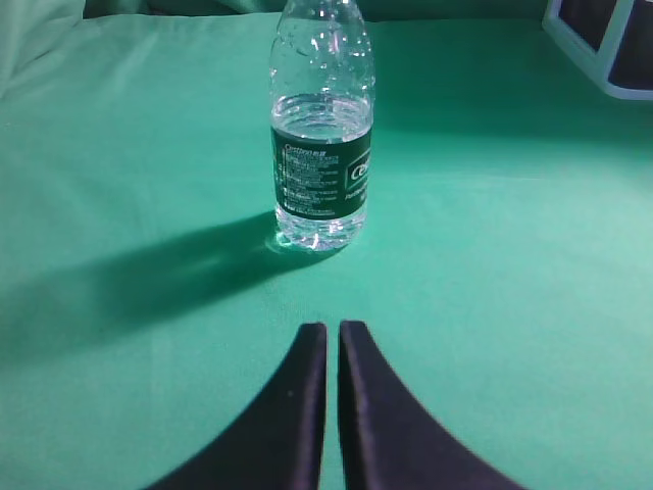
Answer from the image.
more distant: the spot at (142, 443) or the spot at (536, 41):
The spot at (536, 41).
the spot at (356, 144) depth value:
28.0 centimetres.
depth to the spot at (138, 312):
28.6 centimetres.
farther of the spot at (320, 67) and the spot at (214, 260):
The spot at (214, 260).
camera range to the spot at (222, 361):
26.2 centimetres.
